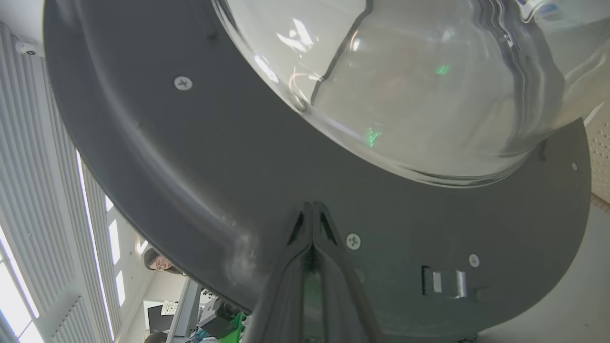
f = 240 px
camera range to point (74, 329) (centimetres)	286.2
